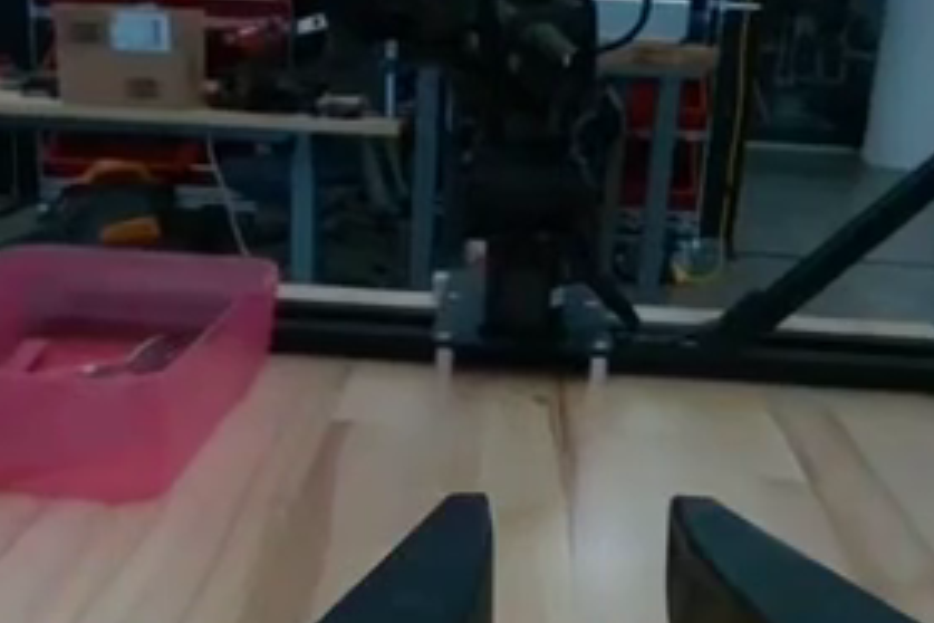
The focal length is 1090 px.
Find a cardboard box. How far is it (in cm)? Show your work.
Location: (132, 45)
Edges: (58, 55), (202, 55)
Size in the image = 202 - 58 = 144 px
Actual size ≈ 34.7 cm
Distance from the camera = focal length * actual size / size in the image = 1090 * 34.7 / 144 = 262.7 cm
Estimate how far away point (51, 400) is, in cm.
51.7
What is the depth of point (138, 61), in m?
2.638
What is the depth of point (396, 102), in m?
2.712
